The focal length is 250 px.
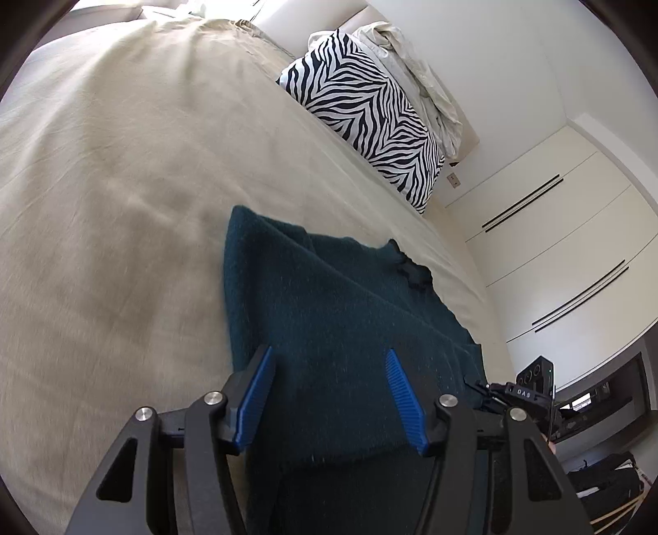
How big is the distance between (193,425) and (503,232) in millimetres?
2219

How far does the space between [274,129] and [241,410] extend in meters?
0.320

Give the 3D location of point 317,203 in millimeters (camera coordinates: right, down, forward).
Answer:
(-12, -83, 254)

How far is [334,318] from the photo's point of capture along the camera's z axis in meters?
0.172

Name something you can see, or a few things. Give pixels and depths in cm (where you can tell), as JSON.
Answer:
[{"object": "zebra-striped pillow", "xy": [370, 111], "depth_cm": 53.5}, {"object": "dark teal knitted sweater", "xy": [329, 296], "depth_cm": 17.9}, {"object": "beige bed", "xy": [123, 164]}, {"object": "crumpled pale sheet", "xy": [411, 70]}]

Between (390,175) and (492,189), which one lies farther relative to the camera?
(492,189)

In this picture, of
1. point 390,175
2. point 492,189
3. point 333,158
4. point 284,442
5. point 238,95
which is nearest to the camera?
point 284,442

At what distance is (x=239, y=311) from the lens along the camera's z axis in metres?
0.120

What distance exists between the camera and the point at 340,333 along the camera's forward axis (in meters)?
0.169

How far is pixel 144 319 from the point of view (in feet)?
0.286

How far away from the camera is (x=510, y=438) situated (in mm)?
54

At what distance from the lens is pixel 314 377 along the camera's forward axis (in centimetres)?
13.8

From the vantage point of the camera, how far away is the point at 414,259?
408mm

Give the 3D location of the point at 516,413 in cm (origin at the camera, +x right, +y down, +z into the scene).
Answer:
(6.8, 4.7, 6.4)

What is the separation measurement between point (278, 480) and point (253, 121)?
1.108 ft

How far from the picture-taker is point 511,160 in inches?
65.83

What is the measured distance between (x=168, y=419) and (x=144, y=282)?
6.2cm

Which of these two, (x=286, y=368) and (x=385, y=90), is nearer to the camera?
(x=286, y=368)
